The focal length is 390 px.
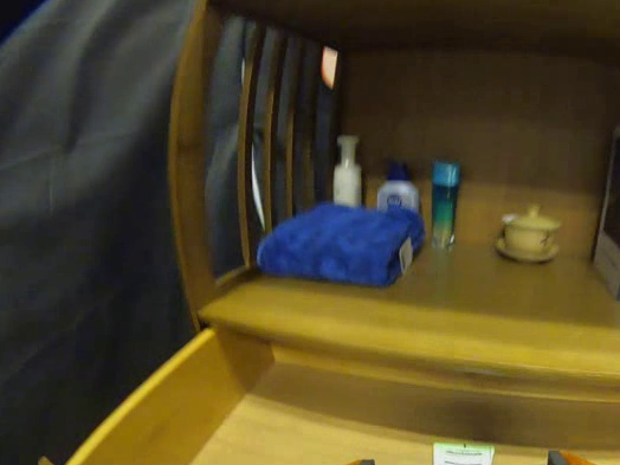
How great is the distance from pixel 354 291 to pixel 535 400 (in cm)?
26.9

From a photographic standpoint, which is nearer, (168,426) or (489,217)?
(168,426)

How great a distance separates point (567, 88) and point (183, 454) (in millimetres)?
744

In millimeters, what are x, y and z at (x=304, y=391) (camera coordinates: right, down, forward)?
(-18, 227, 465)

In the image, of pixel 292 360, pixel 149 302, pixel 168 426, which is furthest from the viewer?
pixel 149 302

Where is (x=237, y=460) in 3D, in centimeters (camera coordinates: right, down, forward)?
(-10.7, 27.1, 35.9)

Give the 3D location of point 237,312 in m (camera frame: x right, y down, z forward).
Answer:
(-0.083, 0.094, 0.416)

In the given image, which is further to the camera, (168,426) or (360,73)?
(360,73)

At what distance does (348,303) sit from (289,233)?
0.536 feet

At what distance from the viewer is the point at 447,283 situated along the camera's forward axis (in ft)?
1.403

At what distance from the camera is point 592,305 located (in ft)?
1.015

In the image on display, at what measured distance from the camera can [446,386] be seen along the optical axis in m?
0.420

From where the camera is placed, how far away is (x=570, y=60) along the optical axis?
0.437m

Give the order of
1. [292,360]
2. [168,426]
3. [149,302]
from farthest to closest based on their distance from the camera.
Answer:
[149,302] → [292,360] → [168,426]

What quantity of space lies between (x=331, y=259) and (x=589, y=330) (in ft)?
1.012

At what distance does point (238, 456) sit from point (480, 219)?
0.532 metres

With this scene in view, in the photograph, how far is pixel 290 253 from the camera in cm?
50.9

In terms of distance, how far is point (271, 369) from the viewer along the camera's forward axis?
0.518 m

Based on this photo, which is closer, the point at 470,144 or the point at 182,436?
the point at 182,436

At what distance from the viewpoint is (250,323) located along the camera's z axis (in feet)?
1.281

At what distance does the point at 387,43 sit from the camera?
1.869ft

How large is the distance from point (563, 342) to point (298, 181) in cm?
47.7

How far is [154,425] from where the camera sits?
1.064 feet
